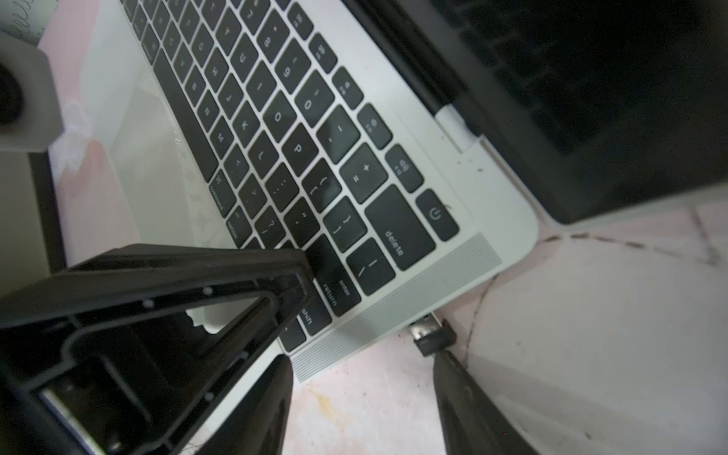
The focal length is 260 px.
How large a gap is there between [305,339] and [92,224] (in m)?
0.30

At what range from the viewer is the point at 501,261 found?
79 mm

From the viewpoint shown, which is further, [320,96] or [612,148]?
[320,96]

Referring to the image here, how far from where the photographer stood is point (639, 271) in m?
0.07

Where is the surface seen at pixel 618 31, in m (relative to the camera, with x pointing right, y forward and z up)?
(0.065, 0.063, 0.044)

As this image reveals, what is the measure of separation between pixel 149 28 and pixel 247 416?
0.754 feet

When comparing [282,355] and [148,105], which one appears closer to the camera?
[282,355]

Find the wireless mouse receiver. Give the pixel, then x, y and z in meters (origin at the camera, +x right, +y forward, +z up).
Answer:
[433,333], at (0.027, 0.093, -0.038)

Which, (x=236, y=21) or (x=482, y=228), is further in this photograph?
(x=236, y=21)

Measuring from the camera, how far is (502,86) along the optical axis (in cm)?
7.8

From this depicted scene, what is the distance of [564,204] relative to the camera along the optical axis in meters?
0.07

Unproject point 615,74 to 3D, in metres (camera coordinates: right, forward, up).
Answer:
(0.065, 0.064, 0.035)

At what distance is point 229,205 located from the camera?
0.14 metres

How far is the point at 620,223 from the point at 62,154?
0.49 meters

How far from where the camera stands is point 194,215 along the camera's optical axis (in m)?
0.16

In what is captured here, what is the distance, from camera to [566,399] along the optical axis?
0.08 metres

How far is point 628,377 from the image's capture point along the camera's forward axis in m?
0.07

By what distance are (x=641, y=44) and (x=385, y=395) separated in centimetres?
13.5
